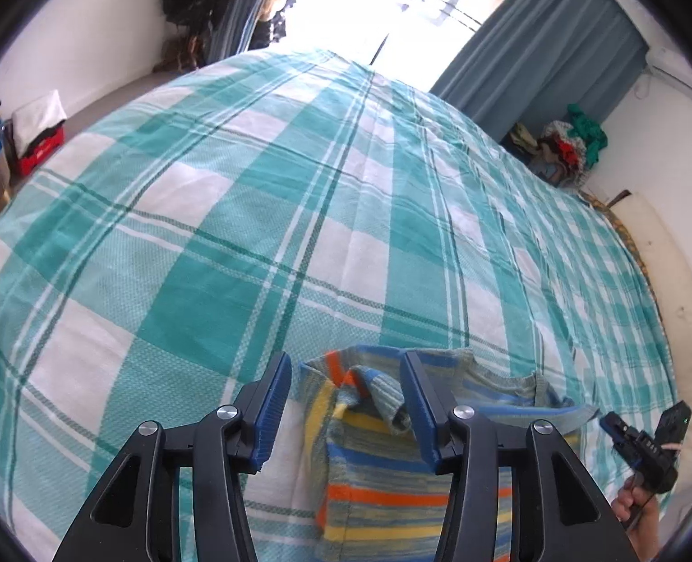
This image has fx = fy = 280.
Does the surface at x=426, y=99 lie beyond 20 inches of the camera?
yes
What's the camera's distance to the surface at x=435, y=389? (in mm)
88 millimetres
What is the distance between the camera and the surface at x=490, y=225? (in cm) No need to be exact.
45 centimetres
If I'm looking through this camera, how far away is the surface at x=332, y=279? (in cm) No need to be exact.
23 centimetres
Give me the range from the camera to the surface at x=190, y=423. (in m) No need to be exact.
0.13 metres
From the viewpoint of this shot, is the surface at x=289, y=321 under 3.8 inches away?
no
